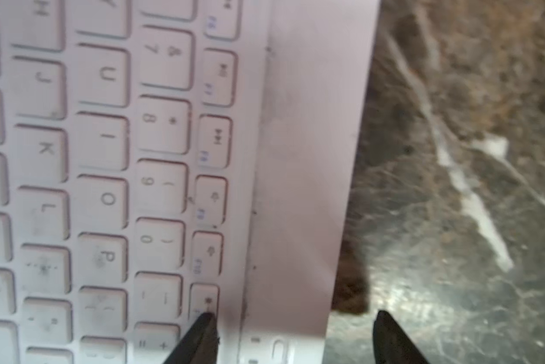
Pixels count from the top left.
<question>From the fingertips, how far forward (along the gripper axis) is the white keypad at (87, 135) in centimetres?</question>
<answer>1.1 centimeters</answer>
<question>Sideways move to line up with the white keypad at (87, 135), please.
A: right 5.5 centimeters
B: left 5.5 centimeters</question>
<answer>B</answer>
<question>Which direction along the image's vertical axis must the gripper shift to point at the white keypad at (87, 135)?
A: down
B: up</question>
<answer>B</answer>
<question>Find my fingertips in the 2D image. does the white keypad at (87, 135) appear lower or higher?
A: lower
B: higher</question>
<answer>B</answer>
